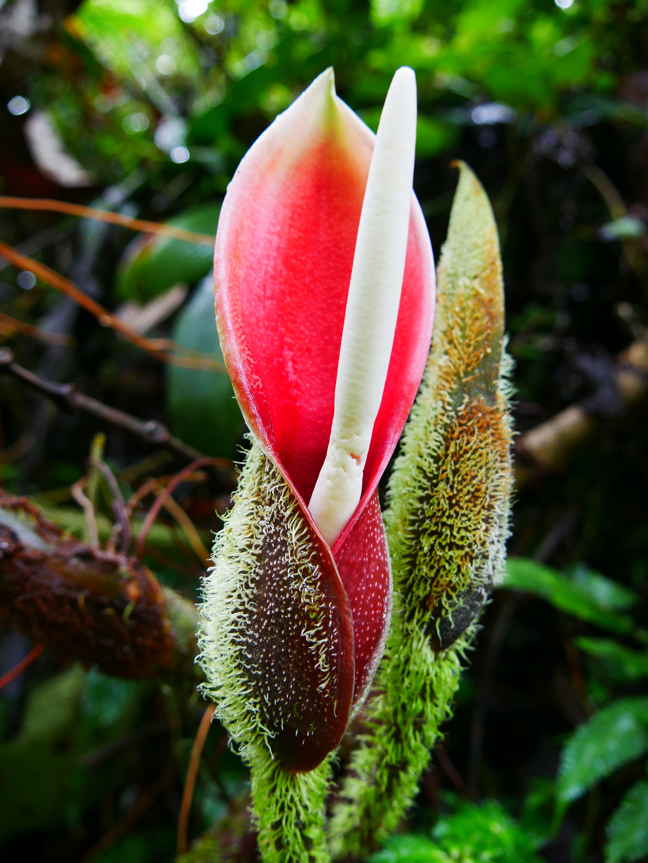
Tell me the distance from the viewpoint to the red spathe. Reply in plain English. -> 15.3 centimeters, roughly.
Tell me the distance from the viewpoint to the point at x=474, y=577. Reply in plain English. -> 14.3 centimeters, roughly.
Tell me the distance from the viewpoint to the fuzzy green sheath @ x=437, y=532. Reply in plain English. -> 14.3 centimeters, roughly.
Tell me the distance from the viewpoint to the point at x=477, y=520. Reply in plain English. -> 14.2 centimeters, roughly.
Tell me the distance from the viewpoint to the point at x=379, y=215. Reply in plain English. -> 12.6 centimeters, roughly.
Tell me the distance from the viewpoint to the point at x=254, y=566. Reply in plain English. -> 12.8 centimeters, roughly.
